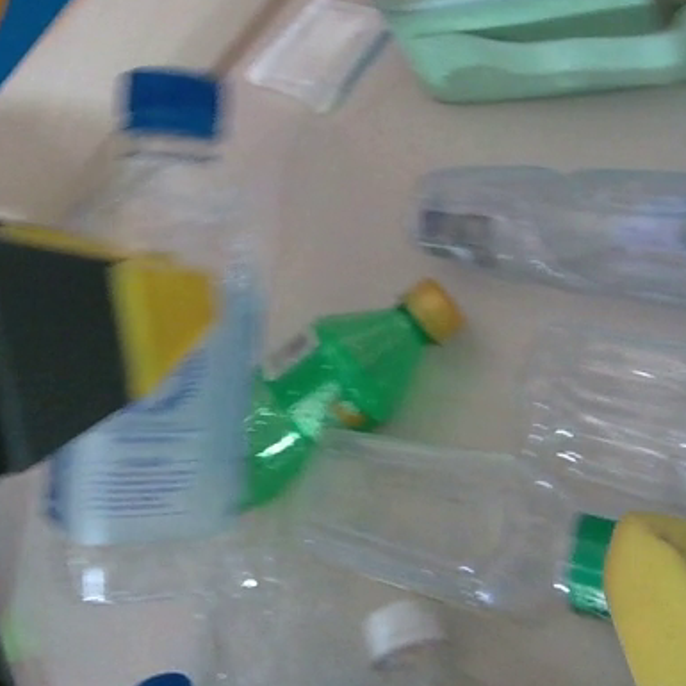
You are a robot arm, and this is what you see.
If air were blown at the blue cap at (166, 98) from the outside inward toward the photo's middle, which way would the blue cap at (166, 98) be pushed, right or left?
A) left
B) right
B

Sweeping your eyes across this photo in one direction, from which side, right or left, should you start so that the yellow cap at (439, 316) is seen before the blue cap at (166, 98)?
A) right
B) left
A

If the two objects were actually the same size, which would look smaller in the image, the blue cap at (166, 98) or the yellow cap at (439, 316)?
A) the blue cap
B) the yellow cap
B

